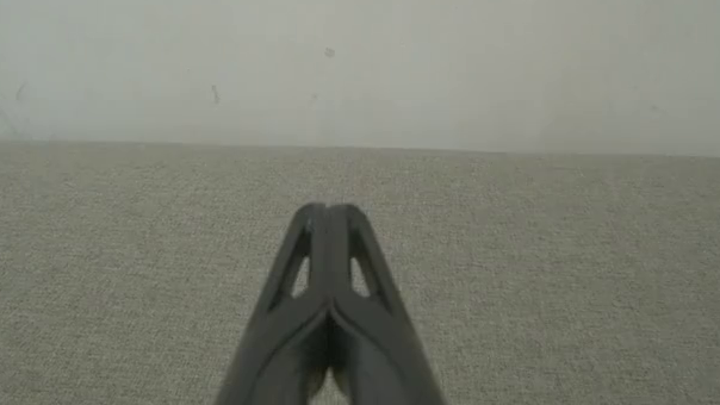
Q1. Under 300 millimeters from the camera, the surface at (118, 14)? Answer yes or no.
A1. no

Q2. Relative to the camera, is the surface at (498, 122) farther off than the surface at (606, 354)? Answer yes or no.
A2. yes

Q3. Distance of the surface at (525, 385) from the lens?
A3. 272 millimeters

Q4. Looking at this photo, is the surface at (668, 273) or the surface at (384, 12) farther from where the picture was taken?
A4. the surface at (384, 12)

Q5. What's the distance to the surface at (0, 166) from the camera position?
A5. 452 millimeters

